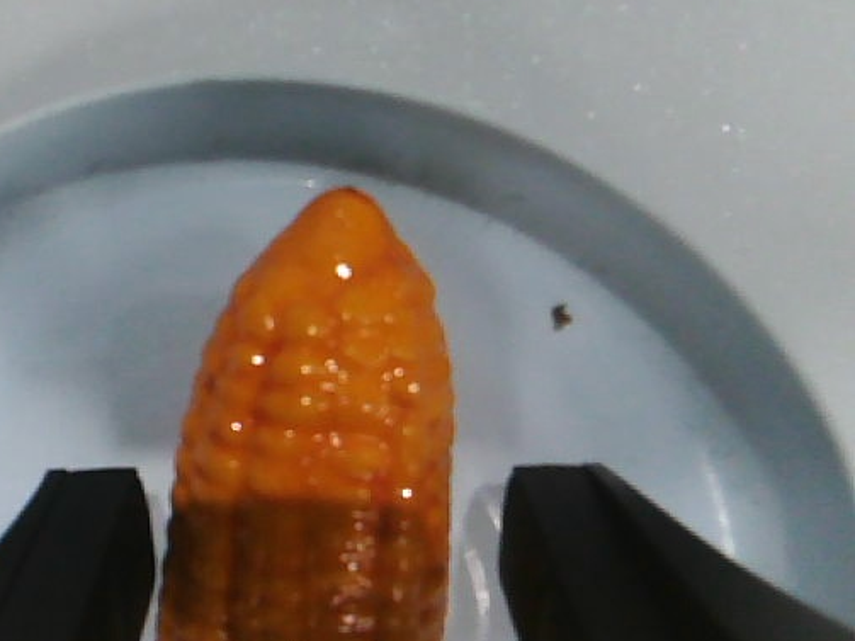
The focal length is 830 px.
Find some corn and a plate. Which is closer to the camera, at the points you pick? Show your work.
Corn: pixel (305, 597), depth: about 10.3 cm
Plate: pixel (11, 325), depth: about 14.2 cm
Comparison: 10.3 < 14.2
Answer: corn
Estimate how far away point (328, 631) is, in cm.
10.3
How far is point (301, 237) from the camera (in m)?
0.112
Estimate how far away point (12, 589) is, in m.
0.087
